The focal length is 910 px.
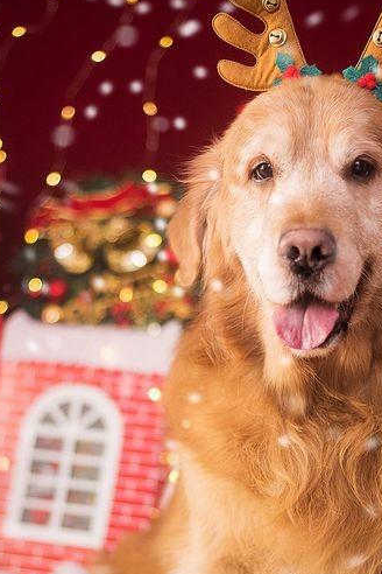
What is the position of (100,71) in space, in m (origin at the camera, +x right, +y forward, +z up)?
(-0.17, 1.73, 0.41)

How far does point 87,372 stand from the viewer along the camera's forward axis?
1784mm

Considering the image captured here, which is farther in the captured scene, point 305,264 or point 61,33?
point 61,33

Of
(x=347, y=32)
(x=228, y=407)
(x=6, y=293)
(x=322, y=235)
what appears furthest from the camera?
(x=6, y=293)

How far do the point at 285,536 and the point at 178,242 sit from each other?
0.44m

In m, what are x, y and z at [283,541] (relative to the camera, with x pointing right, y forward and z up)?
(0.12, 1.17, -0.33)

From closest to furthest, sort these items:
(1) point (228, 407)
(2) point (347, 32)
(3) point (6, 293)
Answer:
(1) point (228, 407) → (2) point (347, 32) → (3) point (6, 293)

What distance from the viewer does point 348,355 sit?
119 centimetres

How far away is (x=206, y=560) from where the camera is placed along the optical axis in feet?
4.01

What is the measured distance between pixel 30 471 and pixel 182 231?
615mm

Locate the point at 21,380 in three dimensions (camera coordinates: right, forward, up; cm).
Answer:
(-33, 177, -18)

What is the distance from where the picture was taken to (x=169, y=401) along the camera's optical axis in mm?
1307

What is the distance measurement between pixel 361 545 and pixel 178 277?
45 centimetres

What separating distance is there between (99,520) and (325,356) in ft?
2.40

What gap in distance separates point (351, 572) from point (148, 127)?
0.93 m

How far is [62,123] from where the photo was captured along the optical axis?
172 cm

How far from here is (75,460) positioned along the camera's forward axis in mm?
1683

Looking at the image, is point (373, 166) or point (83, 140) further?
point (83, 140)

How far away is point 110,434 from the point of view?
1740 millimetres

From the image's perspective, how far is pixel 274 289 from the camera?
108cm

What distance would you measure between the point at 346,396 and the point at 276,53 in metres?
0.47

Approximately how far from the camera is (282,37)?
1230 mm
